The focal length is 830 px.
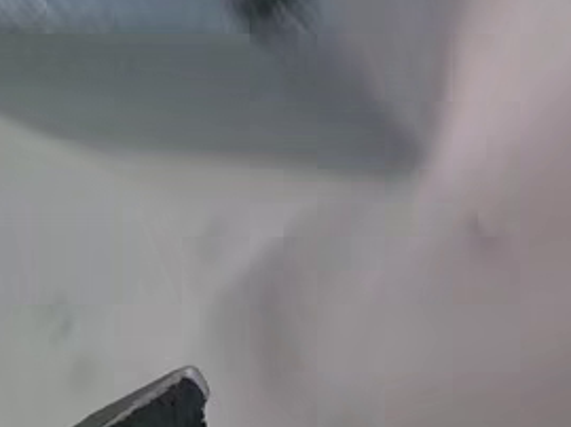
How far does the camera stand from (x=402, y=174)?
118 mm

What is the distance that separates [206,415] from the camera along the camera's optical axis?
0.117 metres

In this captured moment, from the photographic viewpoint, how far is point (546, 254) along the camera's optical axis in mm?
111

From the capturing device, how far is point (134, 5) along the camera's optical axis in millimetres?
99

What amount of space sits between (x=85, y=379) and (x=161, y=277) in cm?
1.8

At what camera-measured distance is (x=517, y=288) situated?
0.367 ft

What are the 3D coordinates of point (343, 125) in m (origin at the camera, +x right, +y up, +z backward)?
(0.008, 0.012, -0.118)

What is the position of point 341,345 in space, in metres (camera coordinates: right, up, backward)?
(0.008, -0.019, -0.117)

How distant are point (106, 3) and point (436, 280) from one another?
0.055 metres

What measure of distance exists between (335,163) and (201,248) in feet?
0.074

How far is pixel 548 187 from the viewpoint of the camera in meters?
0.113

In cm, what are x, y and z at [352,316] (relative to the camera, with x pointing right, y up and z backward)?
(1.0, -1.5, -11.7)

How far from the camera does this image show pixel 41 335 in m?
0.126

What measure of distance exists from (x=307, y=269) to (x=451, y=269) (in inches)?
0.80

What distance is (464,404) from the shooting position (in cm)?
11.0

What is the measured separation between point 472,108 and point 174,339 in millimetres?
54

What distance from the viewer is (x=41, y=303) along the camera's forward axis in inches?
4.96

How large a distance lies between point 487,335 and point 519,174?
0.075ft
